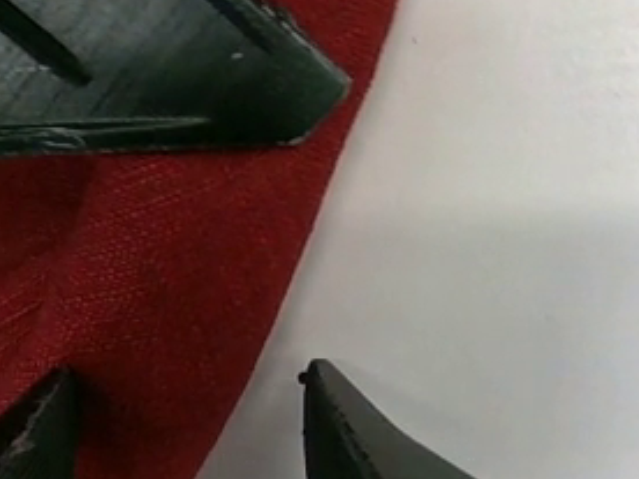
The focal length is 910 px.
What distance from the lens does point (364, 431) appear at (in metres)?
0.116

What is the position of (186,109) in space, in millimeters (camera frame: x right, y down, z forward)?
(-19, -18, 127)

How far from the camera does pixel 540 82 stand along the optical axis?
0.143 metres

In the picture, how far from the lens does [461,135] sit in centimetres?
14.8

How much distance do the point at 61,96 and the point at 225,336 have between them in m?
0.051

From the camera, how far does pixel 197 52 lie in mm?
124

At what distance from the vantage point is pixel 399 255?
152 millimetres

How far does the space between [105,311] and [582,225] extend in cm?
7.7

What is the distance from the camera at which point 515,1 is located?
14.4 cm

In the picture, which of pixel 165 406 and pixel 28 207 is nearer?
pixel 165 406

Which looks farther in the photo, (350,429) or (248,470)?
(248,470)

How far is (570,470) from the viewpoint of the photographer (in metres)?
0.144

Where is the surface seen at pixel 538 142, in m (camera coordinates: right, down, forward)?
(0.032, -0.015, 0.143)

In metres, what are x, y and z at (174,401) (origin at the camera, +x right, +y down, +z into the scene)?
(-0.025, 0.028, 0.154)

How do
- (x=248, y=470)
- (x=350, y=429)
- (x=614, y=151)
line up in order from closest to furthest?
1. (x=350, y=429)
2. (x=614, y=151)
3. (x=248, y=470)

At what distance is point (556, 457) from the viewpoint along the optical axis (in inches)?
5.69

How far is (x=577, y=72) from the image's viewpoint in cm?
14.1

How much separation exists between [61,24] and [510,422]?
9.1cm

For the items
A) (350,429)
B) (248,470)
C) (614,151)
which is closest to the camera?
(350,429)

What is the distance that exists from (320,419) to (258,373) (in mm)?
39

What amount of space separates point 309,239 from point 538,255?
38 millimetres

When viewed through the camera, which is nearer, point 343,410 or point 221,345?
point 343,410

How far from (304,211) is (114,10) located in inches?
1.88
